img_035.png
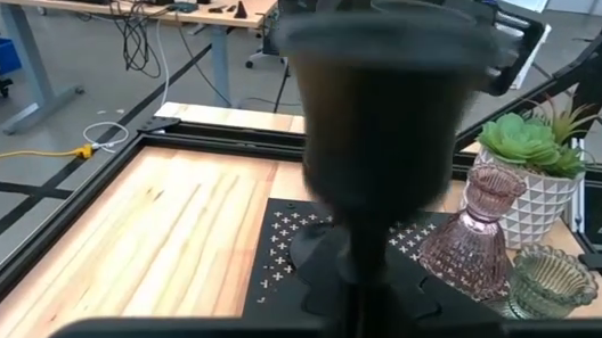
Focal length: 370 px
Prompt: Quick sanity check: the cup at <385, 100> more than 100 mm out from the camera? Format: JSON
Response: {"value": false}

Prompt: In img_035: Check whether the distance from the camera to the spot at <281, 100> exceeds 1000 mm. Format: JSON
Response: {"value": true}

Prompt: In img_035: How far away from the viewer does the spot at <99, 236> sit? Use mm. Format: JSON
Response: {"value_mm": 492}

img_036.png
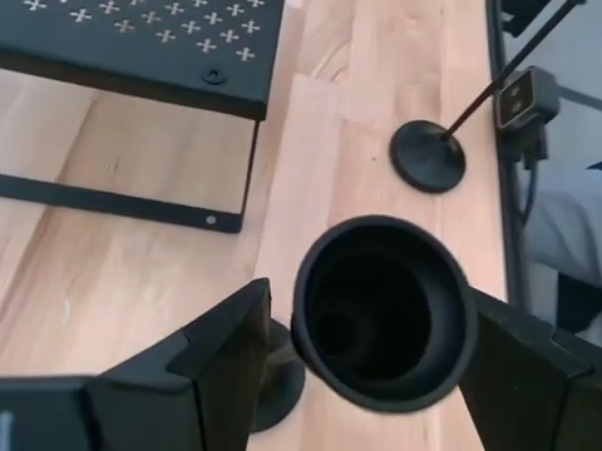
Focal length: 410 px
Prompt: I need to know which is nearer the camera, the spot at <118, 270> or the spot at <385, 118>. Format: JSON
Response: {"value": "spot at <118, 270>"}

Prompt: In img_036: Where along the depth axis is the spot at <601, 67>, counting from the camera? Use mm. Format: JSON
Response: {"value_mm": 1910}

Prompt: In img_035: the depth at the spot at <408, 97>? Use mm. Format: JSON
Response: {"value_mm": 62}

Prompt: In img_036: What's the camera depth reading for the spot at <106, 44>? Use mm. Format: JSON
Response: {"value_mm": 157}

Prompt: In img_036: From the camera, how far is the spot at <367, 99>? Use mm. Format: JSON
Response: {"value_mm": 359}

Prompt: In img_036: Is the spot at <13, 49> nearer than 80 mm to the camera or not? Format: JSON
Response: {"value": false}

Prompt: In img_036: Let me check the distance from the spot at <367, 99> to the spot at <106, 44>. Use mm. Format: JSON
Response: {"value_mm": 246}

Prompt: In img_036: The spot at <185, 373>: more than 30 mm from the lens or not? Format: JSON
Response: {"value": true}

